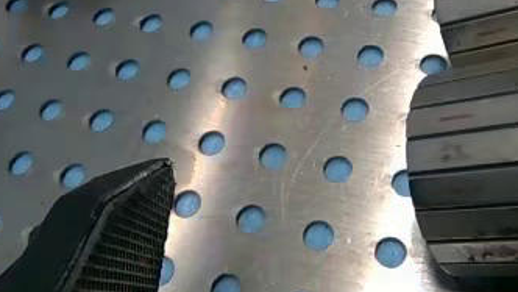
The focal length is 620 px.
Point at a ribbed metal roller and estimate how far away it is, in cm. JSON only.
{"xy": [496, 149], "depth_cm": 10.0}
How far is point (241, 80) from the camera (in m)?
0.16
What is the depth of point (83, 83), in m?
0.17
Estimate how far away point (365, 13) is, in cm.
16.8
